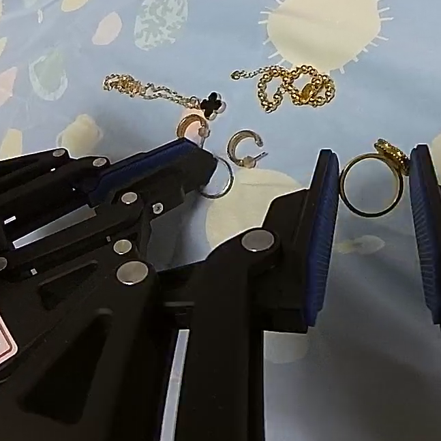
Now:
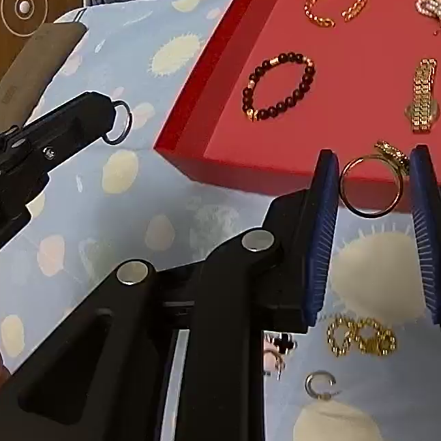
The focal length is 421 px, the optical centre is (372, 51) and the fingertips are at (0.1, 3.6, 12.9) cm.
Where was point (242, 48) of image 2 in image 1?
out of view
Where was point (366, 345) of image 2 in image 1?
[300, 95]
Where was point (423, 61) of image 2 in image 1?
out of view
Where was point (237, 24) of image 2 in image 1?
out of view
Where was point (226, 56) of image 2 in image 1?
out of view
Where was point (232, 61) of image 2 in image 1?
out of view
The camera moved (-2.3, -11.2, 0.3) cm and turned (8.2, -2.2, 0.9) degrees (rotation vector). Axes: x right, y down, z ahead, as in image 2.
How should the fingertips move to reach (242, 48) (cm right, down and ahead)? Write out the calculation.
In image 1: out of view, so can't triangulate
Depth by eye ~ 36.6 cm
Right of the camera ~ -11.7 cm
Down from the camera ~ -0.3 cm
Offset = (right, down, depth) - fingertips = (-11.7, -0.3, 36.6) - (0.1, 3.6, 12.9) = (-11.8, -3.9, 23.7) cm
Would closing now pinch that exact spot? no
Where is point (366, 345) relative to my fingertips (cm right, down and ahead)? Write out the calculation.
In image 1: (300, 95)
Lens distortion: too large to triangulate
Depth by eye ~ 18.9 cm
Right of the camera ~ -0.3 cm
Down from the camera ~ 16.1 cm
Offset = (right, down, depth) - fingertips = (-0.3, 16.1, 18.9) - (0.1, 3.6, 12.9) = (-0.4, 12.5, 6.0) cm
Would closing now pinch that exact spot? no
